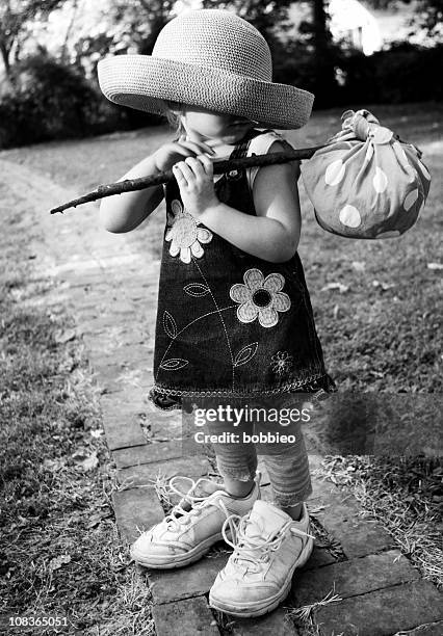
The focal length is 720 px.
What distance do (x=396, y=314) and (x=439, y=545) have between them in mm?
1450

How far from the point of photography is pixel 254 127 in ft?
5.12

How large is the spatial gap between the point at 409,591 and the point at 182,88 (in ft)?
3.88

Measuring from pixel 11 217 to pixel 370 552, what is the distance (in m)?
4.82

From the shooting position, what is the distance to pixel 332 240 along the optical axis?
427 centimetres

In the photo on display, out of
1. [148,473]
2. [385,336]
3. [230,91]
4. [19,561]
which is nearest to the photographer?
[230,91]

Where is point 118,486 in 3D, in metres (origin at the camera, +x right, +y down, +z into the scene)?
(-0.29, 0.48, 2.04)

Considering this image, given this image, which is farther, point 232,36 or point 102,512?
point 102,512

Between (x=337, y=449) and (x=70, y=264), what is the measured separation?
254cm

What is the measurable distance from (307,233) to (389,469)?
2.58 m

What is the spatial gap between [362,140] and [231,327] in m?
0.48

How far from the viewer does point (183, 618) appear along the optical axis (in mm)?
1548

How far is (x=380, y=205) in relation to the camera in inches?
52.4

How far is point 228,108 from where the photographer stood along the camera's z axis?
55.6 inches

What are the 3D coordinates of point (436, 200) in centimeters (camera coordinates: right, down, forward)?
(151, -83, 505)

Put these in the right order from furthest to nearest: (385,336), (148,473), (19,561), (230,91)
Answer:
(385,336), (148,473), (19,561), (230,91)

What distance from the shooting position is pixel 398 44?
12.5 metres

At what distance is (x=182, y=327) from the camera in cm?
161

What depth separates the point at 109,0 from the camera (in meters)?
11.5

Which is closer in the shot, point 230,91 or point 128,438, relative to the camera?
point 230,91

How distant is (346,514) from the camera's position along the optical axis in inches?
74.2

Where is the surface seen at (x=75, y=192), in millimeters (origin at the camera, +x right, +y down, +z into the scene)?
(-1385, -1187, 6785)

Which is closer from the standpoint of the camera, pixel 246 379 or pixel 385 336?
pixel 246 379
